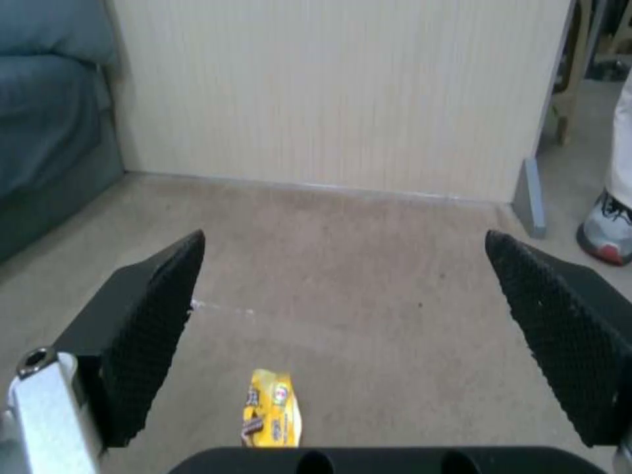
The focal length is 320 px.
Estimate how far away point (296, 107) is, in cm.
88.5
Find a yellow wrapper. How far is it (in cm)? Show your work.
Pixel: (273, 423)
Edge pixels: (244, 408), (297, 408)
Size in the image = 297 - 244 = 53 px
Physical size: about 7.6 cm
Distance from the camera = focal length * physical size / size in the image = 320 * 7.6 / 53 = 45.9 cm
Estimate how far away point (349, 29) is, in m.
0.769
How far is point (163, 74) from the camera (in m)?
0.927
